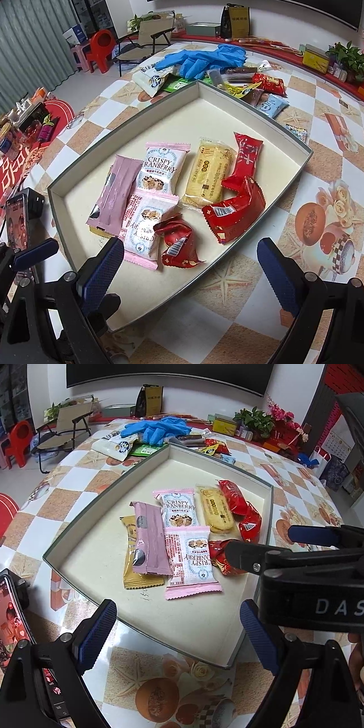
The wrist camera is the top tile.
Measured in 3D, the distance from the yellow biscuit pack at column 210, row 174 to the mauve bar at column 115, row 197 is 10 cm.
Pixel column 195, row 269 is at a depth of 16 cm.
The scene depth at the shallow cream tray at column 275, row 130 is 19 cm.
